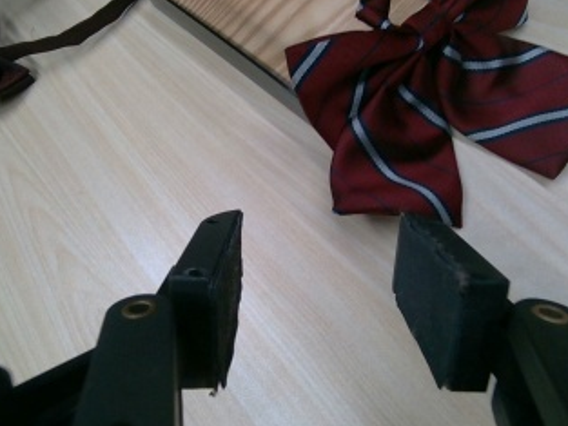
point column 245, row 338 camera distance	20 centimetres
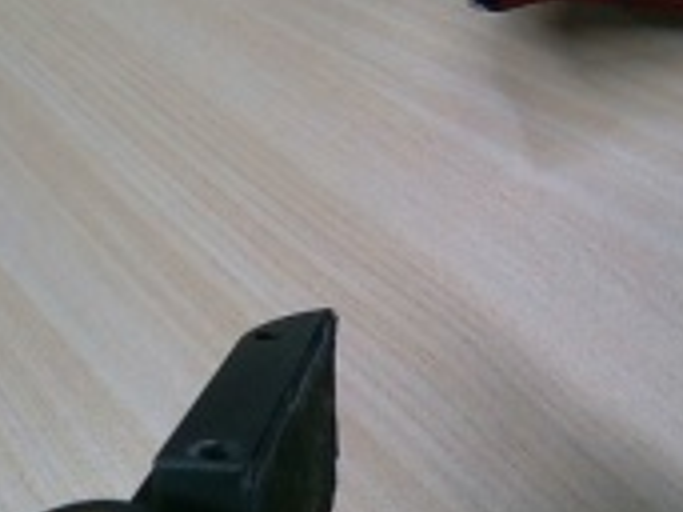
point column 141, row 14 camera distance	23 centimetres
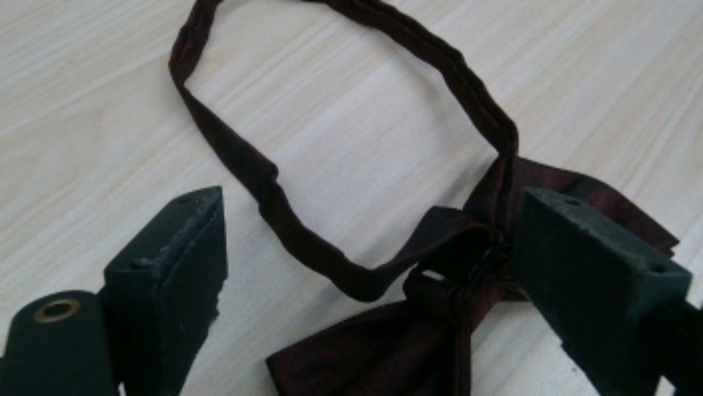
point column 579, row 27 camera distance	20 centimetres
